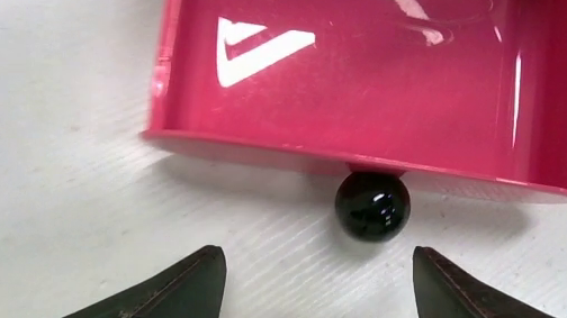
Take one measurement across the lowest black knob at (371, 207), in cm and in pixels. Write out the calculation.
Real span ~ 2.9 cm
Edge pixels: (335, 207), (410, 207)
Span in pixels = 410 - 335 = 75 px
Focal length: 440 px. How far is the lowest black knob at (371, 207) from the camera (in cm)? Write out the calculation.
Distance from the camera = focal length * real span / span in pixels = 440 * 2.9 / 75 = 17.0 cm
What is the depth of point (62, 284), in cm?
17.1
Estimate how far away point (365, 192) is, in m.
0.167
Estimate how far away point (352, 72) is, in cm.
19.9
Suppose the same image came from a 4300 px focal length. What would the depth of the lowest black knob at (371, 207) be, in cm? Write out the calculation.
Distance from the camera = focal length * real span / span in pixels = 4300 * 2.9 / 75 = 166.3 cm
